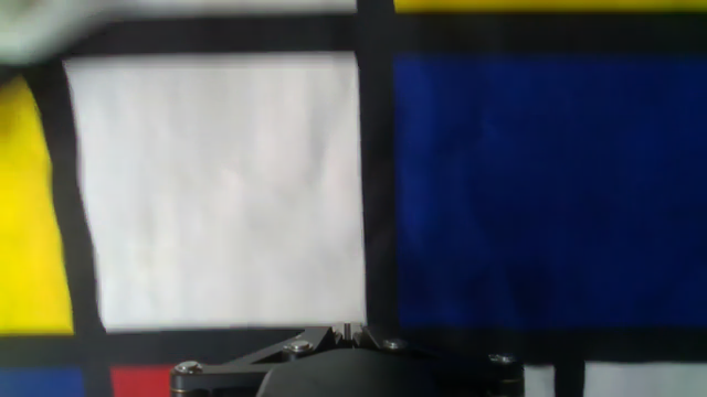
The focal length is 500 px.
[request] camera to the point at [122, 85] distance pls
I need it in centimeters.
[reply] Depth: 29.0 cm.
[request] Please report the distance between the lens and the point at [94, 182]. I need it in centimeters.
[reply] I'd say 30.2 cm.
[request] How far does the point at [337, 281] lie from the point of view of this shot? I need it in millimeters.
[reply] 310 mm from the camera.
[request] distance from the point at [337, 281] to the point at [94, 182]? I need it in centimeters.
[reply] Close to 15.9 cm.
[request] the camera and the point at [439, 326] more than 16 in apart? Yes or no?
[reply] No
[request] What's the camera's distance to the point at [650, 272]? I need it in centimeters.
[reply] Depth: 30.5 cm.
